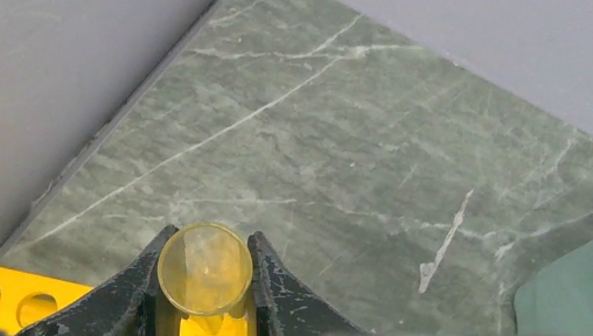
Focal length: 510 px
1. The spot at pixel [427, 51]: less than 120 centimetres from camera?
yes
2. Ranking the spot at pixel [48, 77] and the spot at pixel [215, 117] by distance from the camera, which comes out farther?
My answer is the spot at pixel [215, 117].
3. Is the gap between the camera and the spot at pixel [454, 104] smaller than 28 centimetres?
no
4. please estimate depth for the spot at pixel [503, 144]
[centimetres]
47.2 centimetres from the camera.
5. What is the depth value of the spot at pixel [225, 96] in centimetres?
Approximately 44.1 centimetres.
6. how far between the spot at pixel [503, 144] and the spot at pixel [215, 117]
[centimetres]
Looks like 25.8 centimetres.
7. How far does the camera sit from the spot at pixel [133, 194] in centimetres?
The depth is 38.6 centimetres.
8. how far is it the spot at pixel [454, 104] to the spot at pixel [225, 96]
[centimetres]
Roughly 21.0 centimetres.
